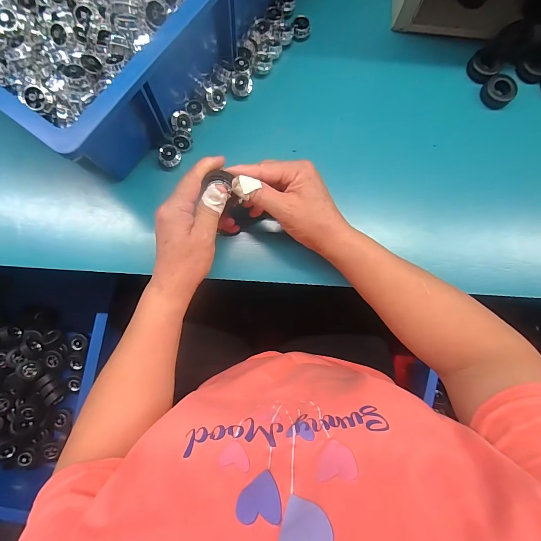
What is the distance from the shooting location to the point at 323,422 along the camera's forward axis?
0.752ft

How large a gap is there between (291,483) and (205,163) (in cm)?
27.5

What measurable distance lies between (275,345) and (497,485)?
16.41 inches

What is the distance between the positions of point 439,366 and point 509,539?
0.169 meters

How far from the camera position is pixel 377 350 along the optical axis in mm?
534

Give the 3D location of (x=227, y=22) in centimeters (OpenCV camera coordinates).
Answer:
(-4.5, -26.3, 33.9)

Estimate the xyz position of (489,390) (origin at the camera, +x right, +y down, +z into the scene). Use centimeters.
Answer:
(19.3, 10.6, 27.2)

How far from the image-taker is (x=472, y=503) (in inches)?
6.68

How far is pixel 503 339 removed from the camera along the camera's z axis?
286 mm

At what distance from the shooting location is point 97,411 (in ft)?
0.929

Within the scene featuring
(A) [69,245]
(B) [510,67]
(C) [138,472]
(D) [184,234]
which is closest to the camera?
(C) [138,472]

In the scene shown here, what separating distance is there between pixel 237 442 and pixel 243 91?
384mm

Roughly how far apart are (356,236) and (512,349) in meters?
0.172

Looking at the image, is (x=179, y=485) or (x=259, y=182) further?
(x=259, y=182)

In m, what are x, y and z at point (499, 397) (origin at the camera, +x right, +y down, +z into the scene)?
(0.182, 0.101, 0.246)

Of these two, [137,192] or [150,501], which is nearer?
[150,501]

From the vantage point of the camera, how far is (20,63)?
1.107ft

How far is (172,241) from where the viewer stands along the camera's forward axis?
0.938 ft

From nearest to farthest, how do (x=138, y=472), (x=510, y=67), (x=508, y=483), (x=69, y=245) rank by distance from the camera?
(x=508, y=483), (x=138, y=472), (x=69, y=245), (x=510, y=67)

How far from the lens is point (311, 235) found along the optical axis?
0.994ft

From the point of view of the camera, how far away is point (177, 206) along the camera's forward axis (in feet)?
0.943

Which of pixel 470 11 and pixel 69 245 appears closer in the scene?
pixel 69 245

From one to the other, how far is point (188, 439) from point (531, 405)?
25.1 cm
